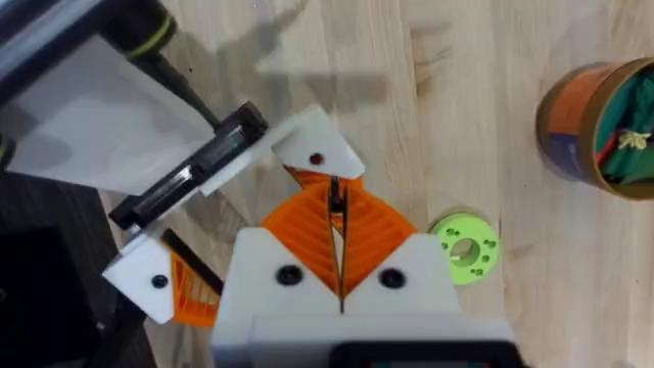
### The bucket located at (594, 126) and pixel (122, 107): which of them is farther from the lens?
the bucket located at (594, 126)

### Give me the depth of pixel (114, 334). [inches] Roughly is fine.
~14 inches

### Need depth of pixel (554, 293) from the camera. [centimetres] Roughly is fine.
~50 centimetres

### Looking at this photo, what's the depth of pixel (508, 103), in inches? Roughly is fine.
~17 inches

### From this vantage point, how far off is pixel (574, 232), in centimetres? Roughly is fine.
~48 centimetres

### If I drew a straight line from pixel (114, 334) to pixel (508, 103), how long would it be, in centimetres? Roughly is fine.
~48 centimetres

